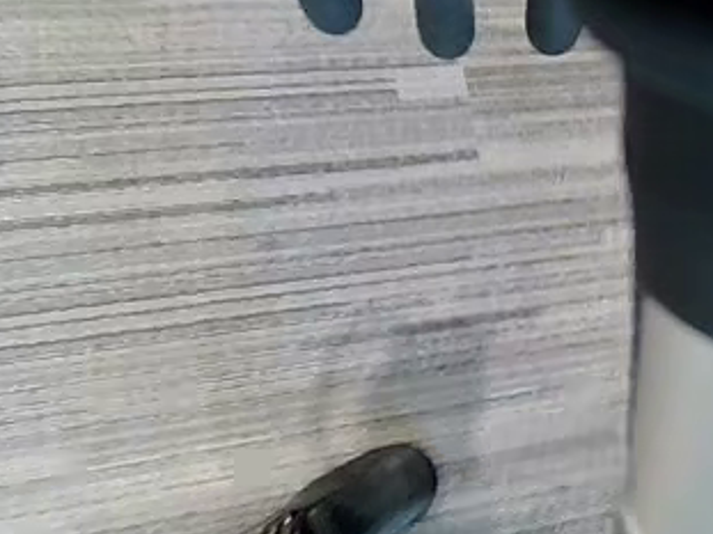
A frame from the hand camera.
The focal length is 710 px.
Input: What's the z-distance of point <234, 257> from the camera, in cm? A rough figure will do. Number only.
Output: 67
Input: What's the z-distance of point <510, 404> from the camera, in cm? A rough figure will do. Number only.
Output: 63
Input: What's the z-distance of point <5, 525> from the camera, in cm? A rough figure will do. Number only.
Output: 61
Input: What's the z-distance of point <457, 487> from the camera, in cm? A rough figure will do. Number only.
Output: 61
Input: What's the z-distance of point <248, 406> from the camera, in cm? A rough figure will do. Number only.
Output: 63
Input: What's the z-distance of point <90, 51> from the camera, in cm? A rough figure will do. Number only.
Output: 72
